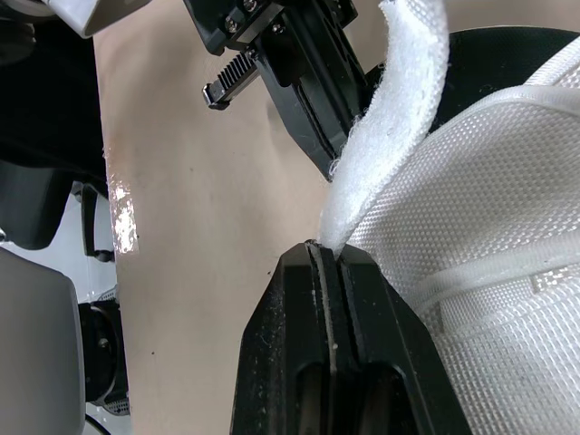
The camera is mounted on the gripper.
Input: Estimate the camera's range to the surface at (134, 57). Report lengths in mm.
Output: Looks like 309 millimeters.
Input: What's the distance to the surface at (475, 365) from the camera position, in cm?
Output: It's roughly 8.0 centimeters from the lens.
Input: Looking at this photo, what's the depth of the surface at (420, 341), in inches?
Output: Looks like 2.4 inches.
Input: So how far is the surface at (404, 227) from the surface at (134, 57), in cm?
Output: Roughly 30.5 centimeters.
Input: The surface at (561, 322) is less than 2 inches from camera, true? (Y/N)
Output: N
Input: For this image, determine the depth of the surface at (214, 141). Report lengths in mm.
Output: Maybe 247 millimeters.
